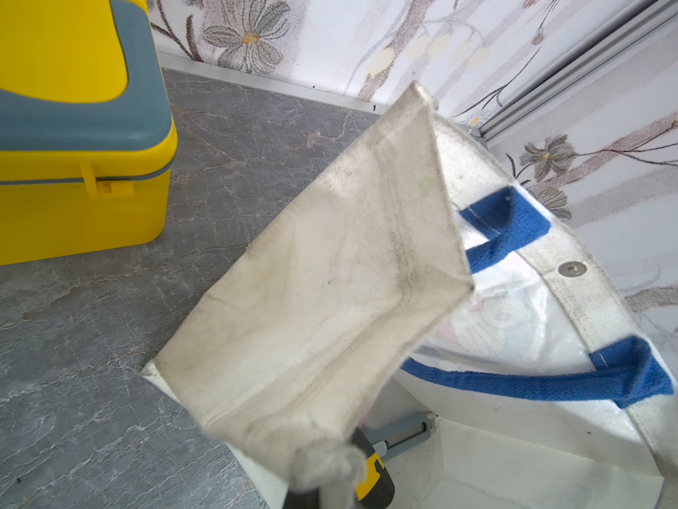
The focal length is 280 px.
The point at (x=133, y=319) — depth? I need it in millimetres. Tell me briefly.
Estimated at 218 millimeters.
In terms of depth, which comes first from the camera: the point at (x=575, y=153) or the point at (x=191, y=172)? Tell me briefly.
the point at (x=191, y=172)
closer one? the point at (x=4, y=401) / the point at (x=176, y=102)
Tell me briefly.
The point at (x=4, y=401) is the nearer one.
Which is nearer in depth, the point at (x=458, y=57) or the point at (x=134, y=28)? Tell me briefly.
Pretty sure it's the point at (x=134, y=28).
